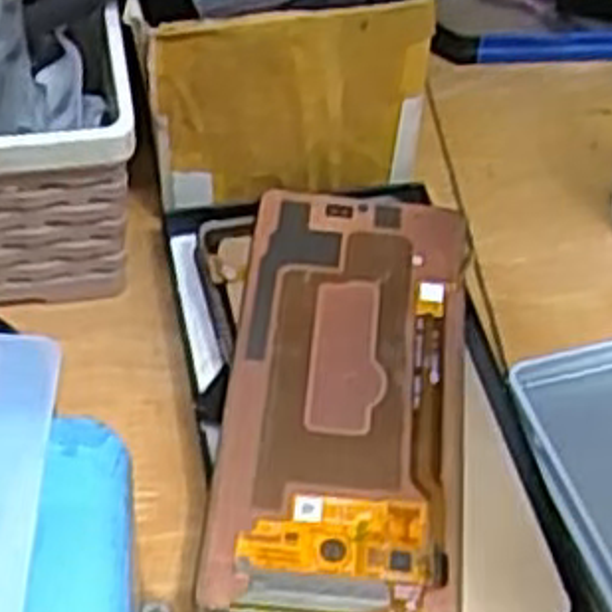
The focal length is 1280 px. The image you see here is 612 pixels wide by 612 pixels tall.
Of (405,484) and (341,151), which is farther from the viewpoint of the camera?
(341,151)

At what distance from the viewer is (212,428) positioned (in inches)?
15.66

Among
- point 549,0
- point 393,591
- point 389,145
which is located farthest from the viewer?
point 549,0

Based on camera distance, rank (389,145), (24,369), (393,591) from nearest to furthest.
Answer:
(24,369), (393,591), (389,145)

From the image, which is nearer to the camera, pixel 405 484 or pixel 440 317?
pixel 405 484

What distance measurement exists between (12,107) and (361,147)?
11.8cm

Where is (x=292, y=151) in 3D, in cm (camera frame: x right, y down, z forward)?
(-0.5, -5.2, 43.0)

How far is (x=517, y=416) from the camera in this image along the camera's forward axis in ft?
1.283

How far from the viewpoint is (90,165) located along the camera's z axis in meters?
0.384

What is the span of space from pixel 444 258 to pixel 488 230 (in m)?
0.043

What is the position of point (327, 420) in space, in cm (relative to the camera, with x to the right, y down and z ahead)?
(0.7, 3.4, 38.5)

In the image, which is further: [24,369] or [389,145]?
[389,145]

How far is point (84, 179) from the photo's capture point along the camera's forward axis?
0.391 m

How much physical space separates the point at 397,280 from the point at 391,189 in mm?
45

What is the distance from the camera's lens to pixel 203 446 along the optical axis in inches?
15.58

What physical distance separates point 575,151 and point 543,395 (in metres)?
0.115

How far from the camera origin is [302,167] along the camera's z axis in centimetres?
43.7

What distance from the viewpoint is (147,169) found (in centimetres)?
46.3

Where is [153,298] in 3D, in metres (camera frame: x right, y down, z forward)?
(-0.051, -0.003, 0.439)

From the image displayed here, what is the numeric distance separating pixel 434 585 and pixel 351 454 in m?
0.047

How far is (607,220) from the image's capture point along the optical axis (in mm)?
462

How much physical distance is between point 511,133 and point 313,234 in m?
0.107

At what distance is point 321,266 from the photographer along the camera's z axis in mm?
424
